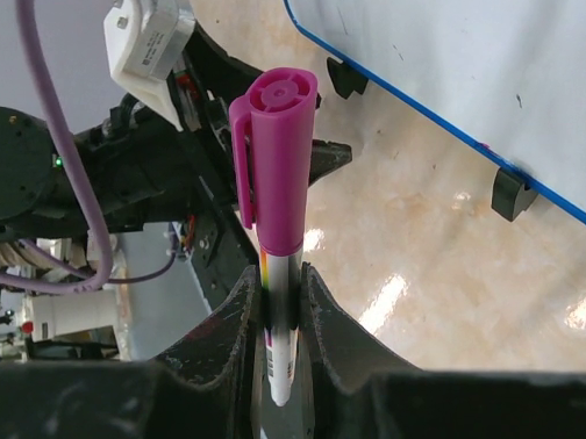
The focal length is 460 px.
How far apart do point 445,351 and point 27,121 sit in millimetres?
274

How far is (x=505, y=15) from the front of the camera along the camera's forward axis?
18.4 cm

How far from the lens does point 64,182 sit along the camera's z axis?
24.4cm

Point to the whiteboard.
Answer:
(506,47)

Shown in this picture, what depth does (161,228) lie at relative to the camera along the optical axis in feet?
2.344

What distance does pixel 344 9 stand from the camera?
28.0 cm

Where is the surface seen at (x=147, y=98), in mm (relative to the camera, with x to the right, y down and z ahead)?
(-80, -67, 250)

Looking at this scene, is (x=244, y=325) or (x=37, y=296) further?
(x=37, y=296)

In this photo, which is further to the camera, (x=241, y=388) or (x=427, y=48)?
(x=427, y=48)

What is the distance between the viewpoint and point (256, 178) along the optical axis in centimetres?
8.9

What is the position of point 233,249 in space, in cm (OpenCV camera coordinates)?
(-6.7, 3.3, 51.5)

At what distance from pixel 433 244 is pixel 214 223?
311 mm

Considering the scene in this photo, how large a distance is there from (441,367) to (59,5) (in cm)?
70.2

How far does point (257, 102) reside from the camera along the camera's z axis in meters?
0.077

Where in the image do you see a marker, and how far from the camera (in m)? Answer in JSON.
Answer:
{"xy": [279, 163], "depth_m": 0.082}

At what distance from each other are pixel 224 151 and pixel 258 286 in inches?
6.46

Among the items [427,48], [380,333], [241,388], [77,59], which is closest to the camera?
[241,388]

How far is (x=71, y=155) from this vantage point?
0.221 meters

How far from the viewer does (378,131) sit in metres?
0.323
